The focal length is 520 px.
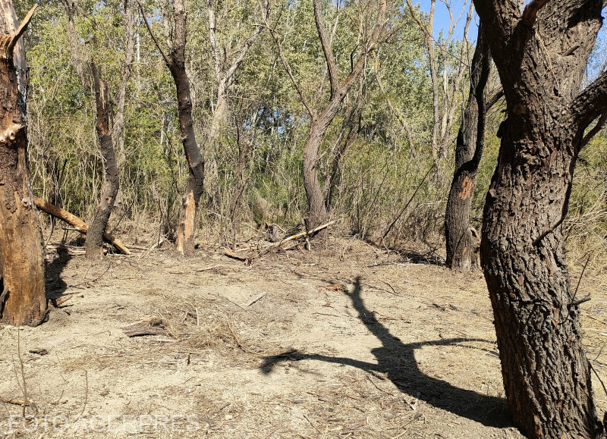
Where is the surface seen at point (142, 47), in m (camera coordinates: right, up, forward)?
(-5.61, 5.99, 18.14)

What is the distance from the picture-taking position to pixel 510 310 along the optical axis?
2.88 meters

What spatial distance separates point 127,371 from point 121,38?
33.7 feet

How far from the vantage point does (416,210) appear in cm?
902

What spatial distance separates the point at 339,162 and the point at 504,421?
6479 mm

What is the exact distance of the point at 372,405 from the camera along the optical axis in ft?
11.4

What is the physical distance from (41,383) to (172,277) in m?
3.00

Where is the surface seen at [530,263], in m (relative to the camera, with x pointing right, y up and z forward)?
(1.21, -0.23, 2.78)

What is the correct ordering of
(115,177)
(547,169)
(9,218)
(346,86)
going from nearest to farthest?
(547,169), (9,218), (115,177), (346,86)

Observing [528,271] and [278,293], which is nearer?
[528,271]

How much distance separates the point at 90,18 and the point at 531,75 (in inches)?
435

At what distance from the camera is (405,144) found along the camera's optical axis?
36.0 ft

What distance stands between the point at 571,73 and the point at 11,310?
4403 mm

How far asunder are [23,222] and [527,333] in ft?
12.6

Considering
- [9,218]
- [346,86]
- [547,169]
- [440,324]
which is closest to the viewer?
[547,169]

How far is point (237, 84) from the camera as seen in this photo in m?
19.1

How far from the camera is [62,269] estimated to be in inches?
243

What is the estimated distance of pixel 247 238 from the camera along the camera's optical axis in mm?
8953

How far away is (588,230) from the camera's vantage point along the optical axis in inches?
322

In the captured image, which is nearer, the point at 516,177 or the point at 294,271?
the point at 516,177

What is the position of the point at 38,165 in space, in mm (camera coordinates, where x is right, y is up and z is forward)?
(-3854, 783, 7574)

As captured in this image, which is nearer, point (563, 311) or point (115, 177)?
point (563, 311)

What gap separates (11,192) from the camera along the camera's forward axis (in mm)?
4199
